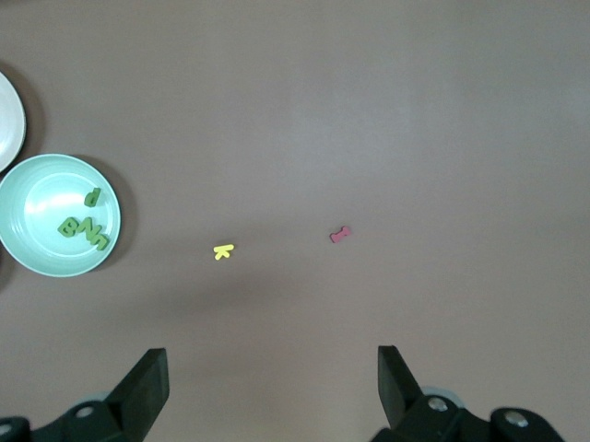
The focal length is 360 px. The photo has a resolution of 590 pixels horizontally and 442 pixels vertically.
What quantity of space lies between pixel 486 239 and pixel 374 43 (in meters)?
0.386

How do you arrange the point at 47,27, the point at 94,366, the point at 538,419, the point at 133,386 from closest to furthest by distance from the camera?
1. the point at 538,419
2. the point at 133,386
3. the point at 47,27
4. the point at 94,366

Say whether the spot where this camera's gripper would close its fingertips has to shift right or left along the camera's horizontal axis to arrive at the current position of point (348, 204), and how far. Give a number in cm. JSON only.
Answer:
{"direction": "right", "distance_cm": 9.8}

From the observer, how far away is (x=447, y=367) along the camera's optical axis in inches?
25.54

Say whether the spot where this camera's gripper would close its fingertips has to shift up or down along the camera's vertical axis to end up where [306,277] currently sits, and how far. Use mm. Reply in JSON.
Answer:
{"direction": "down", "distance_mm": 36}

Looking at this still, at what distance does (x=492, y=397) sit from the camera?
65.9 centimetres

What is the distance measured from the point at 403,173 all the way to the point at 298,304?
0.948 ft

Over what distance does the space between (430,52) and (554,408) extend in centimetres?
68.8

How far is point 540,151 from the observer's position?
0.608 meters

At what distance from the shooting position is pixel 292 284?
62.0 cm

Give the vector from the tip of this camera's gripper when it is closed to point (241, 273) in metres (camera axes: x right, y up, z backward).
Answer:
(-0.084, -0.027, -0.451)

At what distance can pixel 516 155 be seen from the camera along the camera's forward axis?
60.8 centimetres

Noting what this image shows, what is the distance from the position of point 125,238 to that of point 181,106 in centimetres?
24.1

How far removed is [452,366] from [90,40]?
0.832 meters

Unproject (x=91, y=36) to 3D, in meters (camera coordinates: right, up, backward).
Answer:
(-0.326, 0.297, -0.562)

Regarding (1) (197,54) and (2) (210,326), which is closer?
(1) (197,54)

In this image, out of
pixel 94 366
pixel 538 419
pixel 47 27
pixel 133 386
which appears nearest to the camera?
pixel 538 419

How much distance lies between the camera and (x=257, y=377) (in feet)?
2.093

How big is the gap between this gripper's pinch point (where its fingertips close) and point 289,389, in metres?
0.538

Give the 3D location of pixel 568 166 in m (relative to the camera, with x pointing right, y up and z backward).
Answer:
(0.471, 0.098, -0.613)

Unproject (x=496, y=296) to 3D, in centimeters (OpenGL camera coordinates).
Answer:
(35.8, -13.2, -63.6)

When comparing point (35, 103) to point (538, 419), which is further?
point (35, 103)

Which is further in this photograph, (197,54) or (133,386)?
(197,54)

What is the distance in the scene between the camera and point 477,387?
0.655 meters

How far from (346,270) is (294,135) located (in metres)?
0.246

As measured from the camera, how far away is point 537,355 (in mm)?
653

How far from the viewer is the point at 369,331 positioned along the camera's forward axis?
0.635 m
